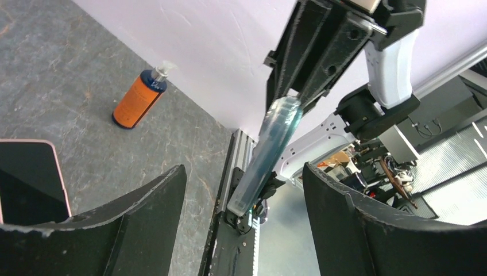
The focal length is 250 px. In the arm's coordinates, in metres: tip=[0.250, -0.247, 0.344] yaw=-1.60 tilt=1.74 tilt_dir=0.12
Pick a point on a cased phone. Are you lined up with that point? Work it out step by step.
Cased phone: pixel (269, 152)
Going straight down, the gripper lands at: (244, 169)
Offset right in the picture: about -0.003 m
Offset up in the picture: about -0.007 m (measured in the arm's xy plane; from this camera angle, the point appears above the landing spot)
Picture right, in the arm's axes = (cos(yaw), sin(yaw)) = (cos(-1.60), sin(-1.60)) = (-0.029, -1.000)
Picture up, in the arm's axes = (-sin(yaw), cos(yaw)) = (1.000, -0.029)
Move = offset right * picture right + offset up * picture up = -0.003 * (-0.029, -1.000) + (-0.007) * (1.000, -0.029) = (-0.007, 0.003) m
New position = tip + move = (0.250, -0.247) + (-0.007, 0.003) = (0.243, -0.244) m
Length of the move = sqrt((-0.007)^2 + 0.003^2) = 0.008 m
Lined up (within 0.02 m)? 0.008 < 0.02, so yes
